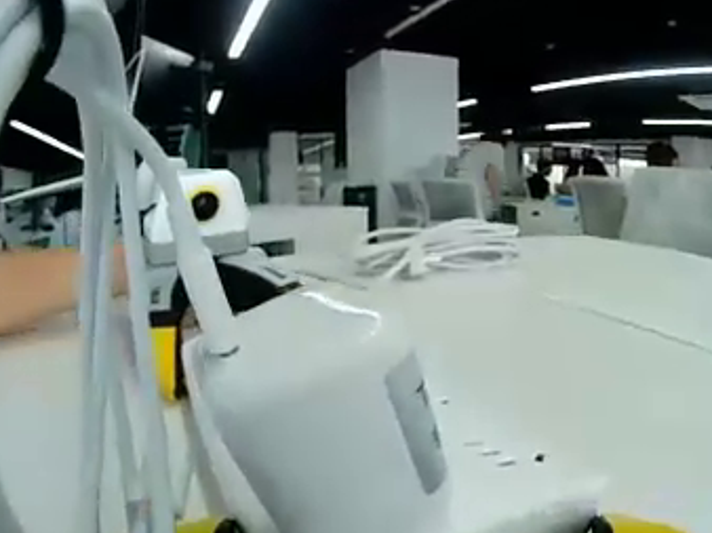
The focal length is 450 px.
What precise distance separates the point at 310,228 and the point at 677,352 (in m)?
2.221

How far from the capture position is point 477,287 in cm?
46.0

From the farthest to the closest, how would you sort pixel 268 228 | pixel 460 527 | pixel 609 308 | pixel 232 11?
1. pixel 232 11
2. pixel 268 228
3. pixel 609 308
4. pixel 460 527

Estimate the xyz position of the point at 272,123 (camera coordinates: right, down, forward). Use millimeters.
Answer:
(-1173, -1995, 5890)

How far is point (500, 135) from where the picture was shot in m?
5.584

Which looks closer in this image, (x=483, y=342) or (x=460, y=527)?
(x=460, y=527)

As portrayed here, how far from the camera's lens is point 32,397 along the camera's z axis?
24.2cm

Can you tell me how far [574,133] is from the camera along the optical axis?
496.8cm

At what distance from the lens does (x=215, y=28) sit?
13.777ft

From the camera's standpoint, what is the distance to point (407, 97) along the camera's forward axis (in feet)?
15.897

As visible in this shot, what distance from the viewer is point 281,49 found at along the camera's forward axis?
507.7cm

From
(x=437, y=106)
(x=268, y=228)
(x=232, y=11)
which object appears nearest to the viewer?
(x=268, y=228)

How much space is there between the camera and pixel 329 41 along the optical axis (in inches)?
192.20

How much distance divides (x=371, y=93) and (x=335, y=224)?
10.267 ft

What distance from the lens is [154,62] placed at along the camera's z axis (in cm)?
169.2

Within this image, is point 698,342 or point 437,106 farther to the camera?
point 437,106

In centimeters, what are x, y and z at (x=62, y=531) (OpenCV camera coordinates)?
(-11.8, 9.4, 12.1)

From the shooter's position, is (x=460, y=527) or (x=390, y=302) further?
(x=390, y=302)

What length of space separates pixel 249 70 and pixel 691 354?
625.3cm

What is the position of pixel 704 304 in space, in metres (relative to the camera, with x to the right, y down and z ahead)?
(0.361, 0.026, 0.360)

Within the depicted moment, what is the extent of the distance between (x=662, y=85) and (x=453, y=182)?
11.134 feet

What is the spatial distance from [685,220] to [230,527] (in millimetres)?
1198

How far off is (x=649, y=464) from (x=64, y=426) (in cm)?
29.5
